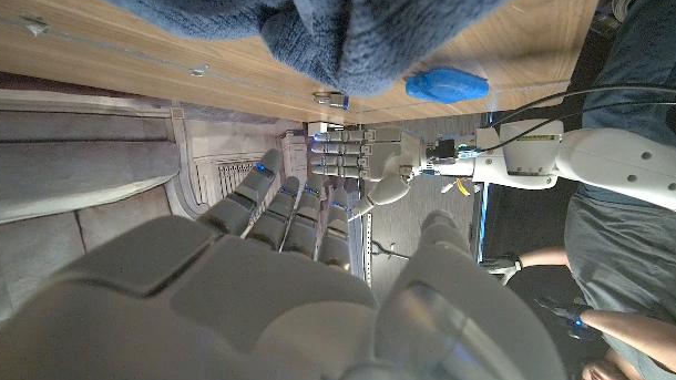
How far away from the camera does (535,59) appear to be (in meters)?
0.331

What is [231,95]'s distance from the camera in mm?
544

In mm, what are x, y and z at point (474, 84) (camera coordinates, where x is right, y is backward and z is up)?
(182, -328, 129)

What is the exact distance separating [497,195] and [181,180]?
1439mm

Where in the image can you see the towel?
(315, 21)

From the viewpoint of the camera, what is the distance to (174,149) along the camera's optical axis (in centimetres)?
60.3

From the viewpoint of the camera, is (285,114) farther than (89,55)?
Yes

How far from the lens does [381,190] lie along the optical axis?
426 mm

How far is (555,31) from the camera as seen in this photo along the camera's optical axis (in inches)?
10.54

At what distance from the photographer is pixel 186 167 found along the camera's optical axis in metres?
0.626

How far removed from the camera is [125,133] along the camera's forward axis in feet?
1.752

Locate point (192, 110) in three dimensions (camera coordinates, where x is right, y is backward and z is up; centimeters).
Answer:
(-36.5, -62.9, 18.4)

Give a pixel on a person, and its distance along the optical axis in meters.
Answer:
[633,265], 0.721 meters

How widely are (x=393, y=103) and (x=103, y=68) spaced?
1.697ft

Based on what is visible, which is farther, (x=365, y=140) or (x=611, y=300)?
(x=611, y=300)

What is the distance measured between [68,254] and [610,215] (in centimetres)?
141.4

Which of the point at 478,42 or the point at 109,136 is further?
the point at 109,136

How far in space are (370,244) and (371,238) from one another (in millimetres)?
36

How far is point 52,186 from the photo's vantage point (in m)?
0.447
